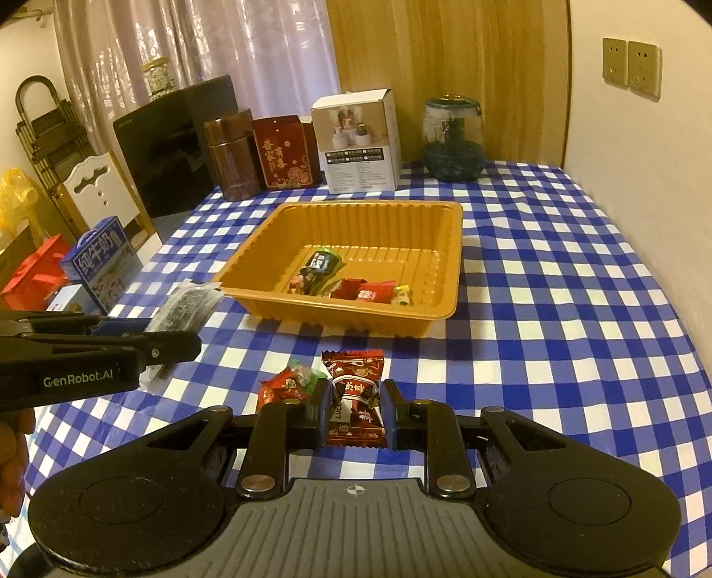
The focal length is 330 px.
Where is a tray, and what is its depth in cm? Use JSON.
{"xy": [406, 241], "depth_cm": 45.7}
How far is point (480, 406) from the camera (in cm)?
27.6
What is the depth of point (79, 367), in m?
0.10
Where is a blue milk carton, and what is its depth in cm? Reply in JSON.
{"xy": [102, 262], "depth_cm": 77.7}
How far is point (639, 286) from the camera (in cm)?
33.7
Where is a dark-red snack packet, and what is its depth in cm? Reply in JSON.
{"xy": [369, 291], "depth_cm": 36.6}
